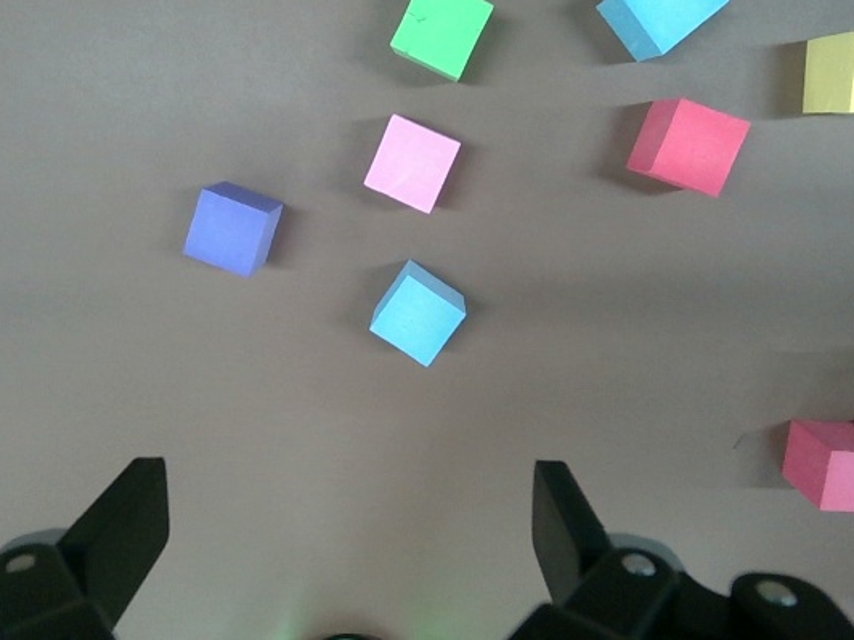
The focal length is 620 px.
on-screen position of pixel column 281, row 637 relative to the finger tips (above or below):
below
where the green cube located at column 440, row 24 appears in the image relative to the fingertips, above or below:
above
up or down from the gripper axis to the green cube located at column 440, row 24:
up
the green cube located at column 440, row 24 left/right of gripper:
right
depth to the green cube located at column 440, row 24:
47.5 centimeters
